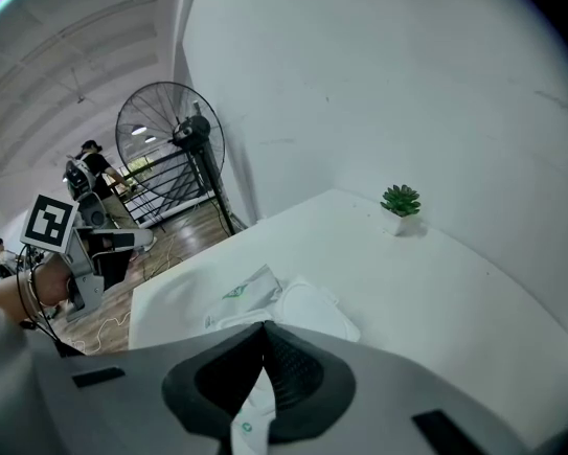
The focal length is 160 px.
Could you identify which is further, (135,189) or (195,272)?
(135,189)

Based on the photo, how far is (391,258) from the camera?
0.762 ft

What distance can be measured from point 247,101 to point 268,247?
2.402 ft

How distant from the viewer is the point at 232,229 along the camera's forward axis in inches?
44.74

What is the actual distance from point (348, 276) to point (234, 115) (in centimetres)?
98.9

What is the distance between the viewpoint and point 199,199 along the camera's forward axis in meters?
2.689

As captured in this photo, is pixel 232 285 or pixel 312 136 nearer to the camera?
pixel 232 285

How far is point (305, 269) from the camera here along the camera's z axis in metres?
0.242

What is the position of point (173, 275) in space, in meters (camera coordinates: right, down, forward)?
(-0.220, 0.093, 0.260)

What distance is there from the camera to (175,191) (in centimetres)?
249.3

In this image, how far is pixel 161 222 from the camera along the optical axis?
237.8 cm

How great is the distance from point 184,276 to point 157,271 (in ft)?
5.648

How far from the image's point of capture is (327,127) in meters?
0.402

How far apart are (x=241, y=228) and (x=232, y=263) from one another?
1.500 meters

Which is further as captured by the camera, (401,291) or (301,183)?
(301,183)

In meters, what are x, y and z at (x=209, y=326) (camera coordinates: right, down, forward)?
(-0.079, 0.107, 0.139)

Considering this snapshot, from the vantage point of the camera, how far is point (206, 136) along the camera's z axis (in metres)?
0.747

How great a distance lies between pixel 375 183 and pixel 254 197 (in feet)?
2.742

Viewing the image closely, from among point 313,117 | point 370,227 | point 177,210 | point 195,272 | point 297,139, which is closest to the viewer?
point 195,272

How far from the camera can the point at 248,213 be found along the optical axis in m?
1.365

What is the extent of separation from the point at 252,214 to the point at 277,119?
0.832 metres

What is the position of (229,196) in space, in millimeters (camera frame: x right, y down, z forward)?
(-609, -364, 1718)

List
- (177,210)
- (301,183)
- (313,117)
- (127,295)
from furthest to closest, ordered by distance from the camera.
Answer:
(177,210), (127,295), (301,183), (313,117)
